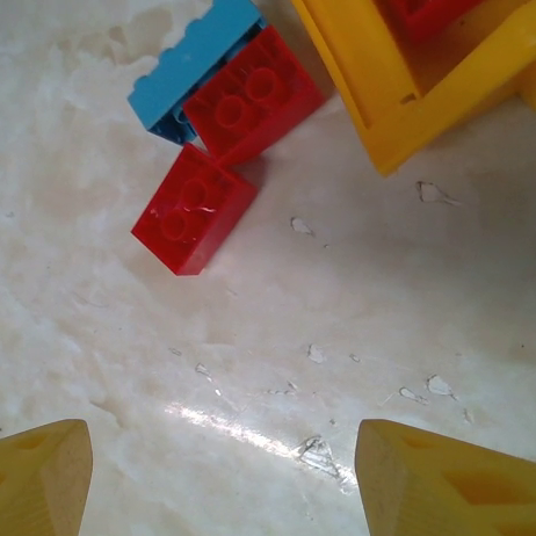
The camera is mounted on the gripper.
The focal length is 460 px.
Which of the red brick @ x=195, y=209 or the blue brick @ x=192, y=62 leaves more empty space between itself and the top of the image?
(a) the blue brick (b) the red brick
b
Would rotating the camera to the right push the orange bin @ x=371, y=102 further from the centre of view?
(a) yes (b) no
b
